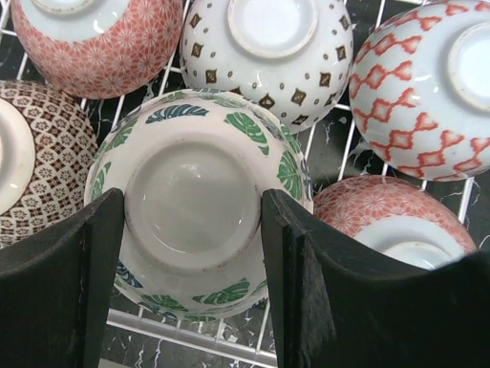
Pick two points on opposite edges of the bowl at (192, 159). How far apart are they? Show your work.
Physical size ≈ 10.3 cm
Edge pixels: (140, 304), (246, 100)
Apparent size = √((246 − 140)² + (304 − 100)²) = 230 px
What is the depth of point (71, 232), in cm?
9.4
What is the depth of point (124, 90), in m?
0.254
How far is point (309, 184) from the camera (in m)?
0.179
